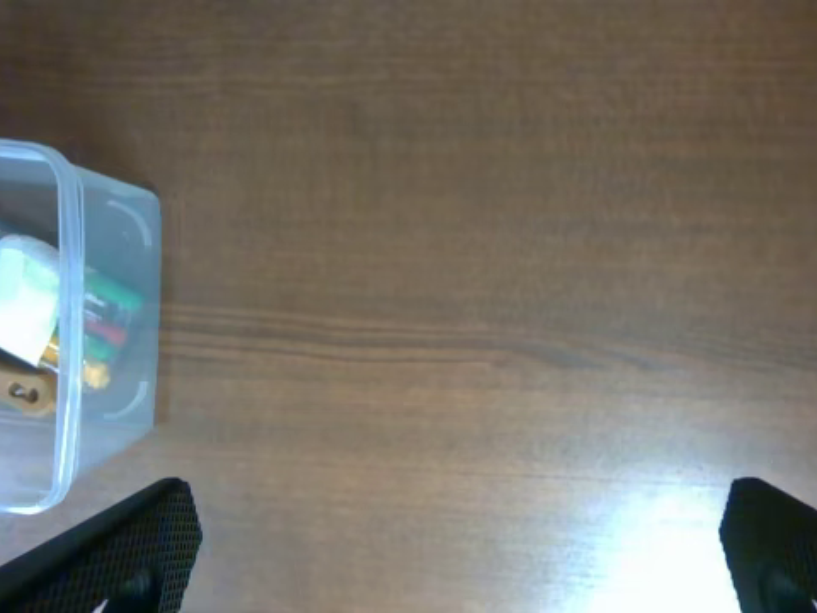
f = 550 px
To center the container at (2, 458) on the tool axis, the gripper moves 315 mm to the left and 184 mm down.
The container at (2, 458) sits 430 mm from the gripper's fingertips.
